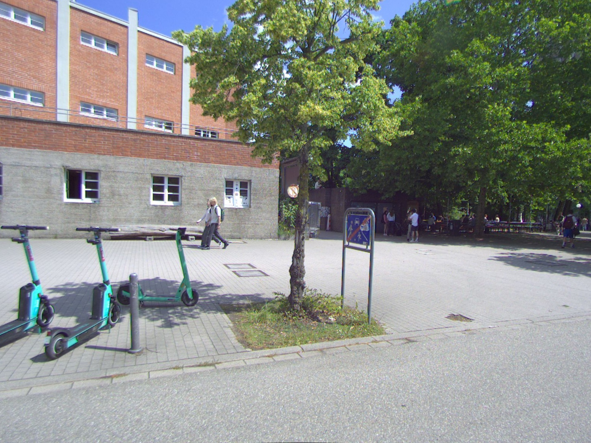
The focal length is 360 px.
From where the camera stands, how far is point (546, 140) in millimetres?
15712

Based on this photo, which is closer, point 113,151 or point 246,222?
point 113,151

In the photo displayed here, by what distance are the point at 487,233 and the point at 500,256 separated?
13434 mm

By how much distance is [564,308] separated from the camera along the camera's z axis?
21.0 feet

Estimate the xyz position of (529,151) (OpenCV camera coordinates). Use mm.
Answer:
(10994, -3148, 16907)

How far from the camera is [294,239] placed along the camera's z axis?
5.28 meters

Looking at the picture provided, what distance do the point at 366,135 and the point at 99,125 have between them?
12.1 m

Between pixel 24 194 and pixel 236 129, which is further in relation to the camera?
pixel 24 194

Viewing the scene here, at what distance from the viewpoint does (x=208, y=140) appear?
50.6 ft

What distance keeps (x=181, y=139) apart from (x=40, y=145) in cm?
481

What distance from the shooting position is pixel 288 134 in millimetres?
5948

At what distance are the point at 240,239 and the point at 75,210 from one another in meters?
6.17

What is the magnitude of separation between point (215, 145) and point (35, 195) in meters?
6.72

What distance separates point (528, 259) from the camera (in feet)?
40.5

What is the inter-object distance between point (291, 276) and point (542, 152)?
16.4m

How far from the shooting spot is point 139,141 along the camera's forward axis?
1439 centimetres

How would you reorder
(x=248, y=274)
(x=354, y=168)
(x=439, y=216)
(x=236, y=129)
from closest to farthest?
(x=236, y=129) < (x=248, y=274) < (x=354, y=168) < (x=439, y=216)

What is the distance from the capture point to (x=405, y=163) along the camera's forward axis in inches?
765

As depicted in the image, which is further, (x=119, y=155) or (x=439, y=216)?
(x=439, y=216)

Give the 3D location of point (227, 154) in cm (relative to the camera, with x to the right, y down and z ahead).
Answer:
(-294, -276, 1574)

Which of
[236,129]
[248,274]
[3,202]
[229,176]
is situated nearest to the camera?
[236,129]

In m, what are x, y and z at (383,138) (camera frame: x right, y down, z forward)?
(1.29, -1.17, 5.35)

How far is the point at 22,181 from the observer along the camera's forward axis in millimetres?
12953
